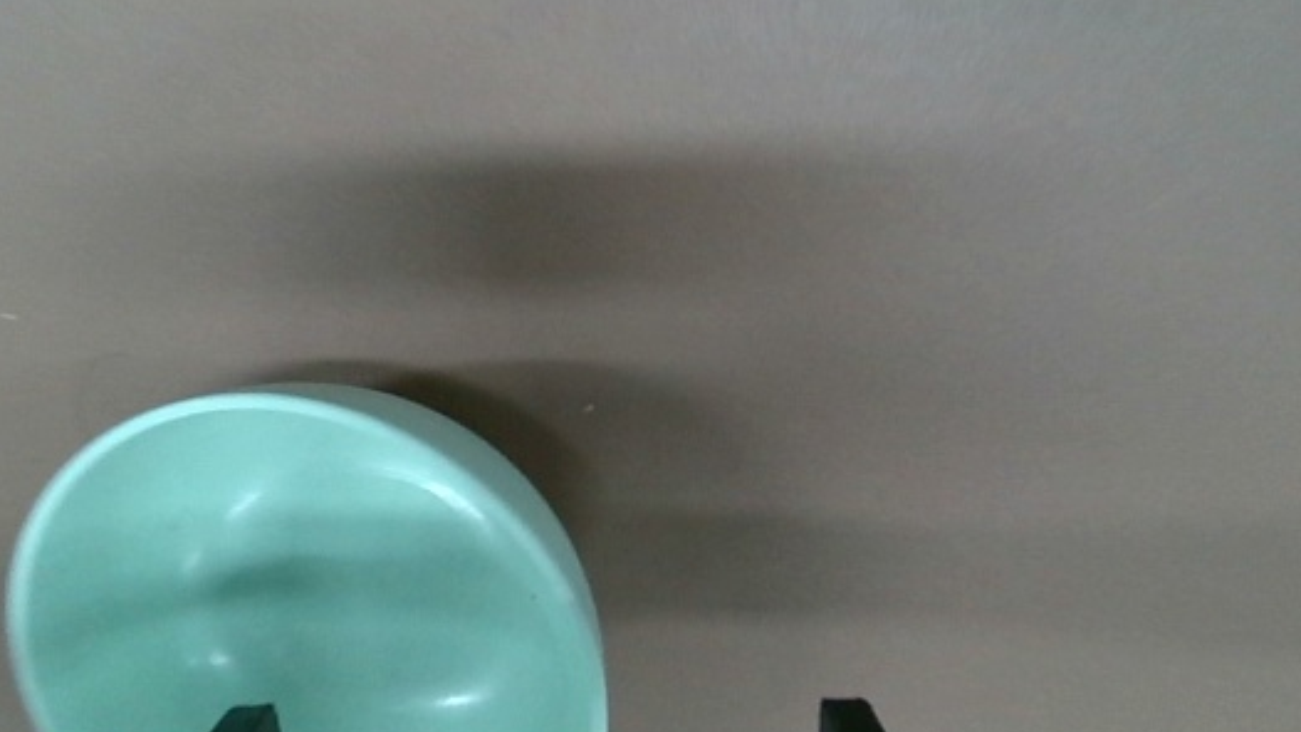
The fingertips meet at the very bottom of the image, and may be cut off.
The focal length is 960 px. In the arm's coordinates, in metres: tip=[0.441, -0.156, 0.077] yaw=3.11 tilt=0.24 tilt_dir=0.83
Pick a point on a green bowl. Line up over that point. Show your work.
Green bowl: pixel (325, 555)
Going straight down, the gripper lands at: (585, 619)
Error right in the image: about -0.080 m
Error up in the image: about -0.016 m (measured in the arm's xy plane; from this camera angle, the point appears above the landing spot)
Image right, in the arm's axes = (cos(yaw), sin(yaw)) = (cos(3.11), sin(3.11)) = (-1.000, 0.032)
Image up, in the arm's axes = (-sin(yaw), cos(yaw)) = (-0.032, -1.000)
Move = error right * image right + error up * image up = -0.080 * (-1.000, 0.032) + (-0.016) * (-0.032, -1.000) = (0.081, 0.013) m
Target = tip + move = (0.441, -0.156) + (0.081, 0.013) = (0.522, -0.143) m
Length of the move = sqrt(0.081^2 + 0.013^2) = 0.082 m
Lined up to begin with (within 0.02 m)? 0.082 >= 0.02, so no
